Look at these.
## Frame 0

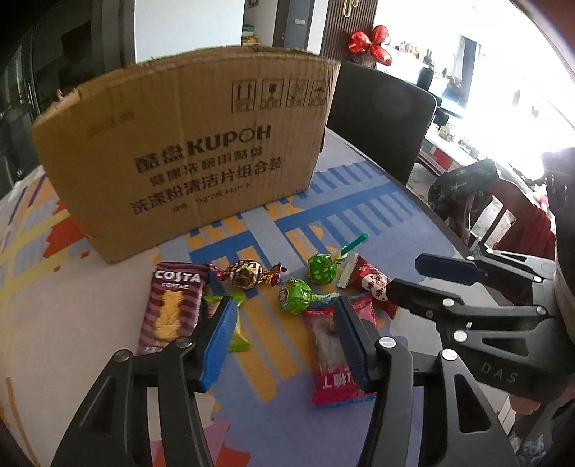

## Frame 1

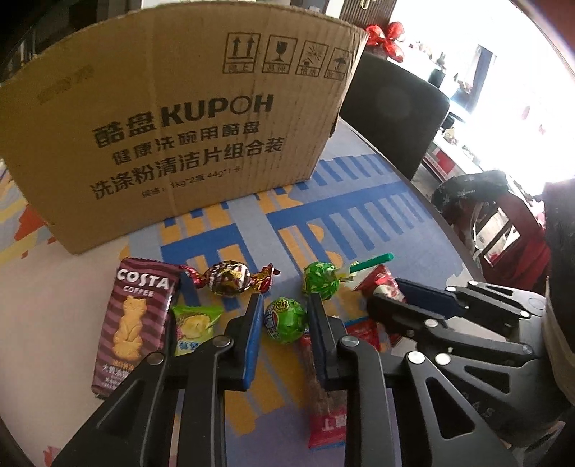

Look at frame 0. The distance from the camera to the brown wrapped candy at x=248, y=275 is 16.2 centimetres.
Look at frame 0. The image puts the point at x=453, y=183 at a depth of 40.2 centimetres.
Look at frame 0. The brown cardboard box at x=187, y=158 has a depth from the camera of 13.6 centimetres.
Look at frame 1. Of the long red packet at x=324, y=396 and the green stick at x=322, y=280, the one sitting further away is the green stick.
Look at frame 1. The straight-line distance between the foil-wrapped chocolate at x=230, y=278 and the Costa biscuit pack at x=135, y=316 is 6.2 centimetres.
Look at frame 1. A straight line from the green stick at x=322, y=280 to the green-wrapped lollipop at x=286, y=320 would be 3.5 centimetres long.
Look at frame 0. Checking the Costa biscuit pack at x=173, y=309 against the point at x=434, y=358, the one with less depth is the point at x=434, y=358.
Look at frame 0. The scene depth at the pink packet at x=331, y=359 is 13.1 centimetres.
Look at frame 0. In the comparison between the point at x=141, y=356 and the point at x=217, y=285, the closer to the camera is the point at x=141, y=356.
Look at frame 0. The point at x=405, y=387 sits 4.8 centimetres from the camera.
